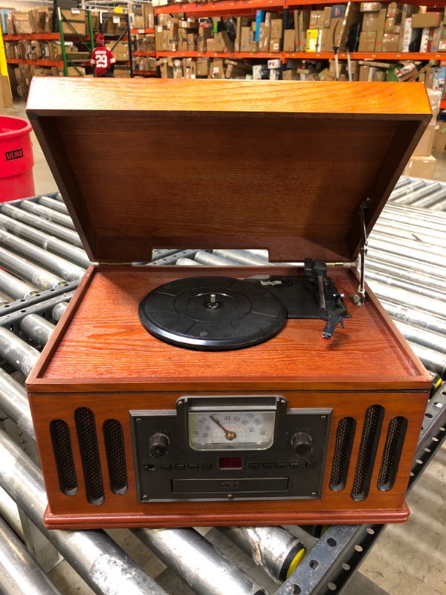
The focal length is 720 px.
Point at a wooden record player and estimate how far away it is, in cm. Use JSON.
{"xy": [172, 330], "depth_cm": 83.4}
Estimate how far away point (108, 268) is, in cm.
100.6
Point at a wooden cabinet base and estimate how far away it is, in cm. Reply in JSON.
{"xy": [228, 520], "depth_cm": 81.4}
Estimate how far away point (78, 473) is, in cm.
79.2
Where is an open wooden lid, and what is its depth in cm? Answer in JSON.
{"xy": [224, 160], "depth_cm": 91.6}
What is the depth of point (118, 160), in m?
0.91
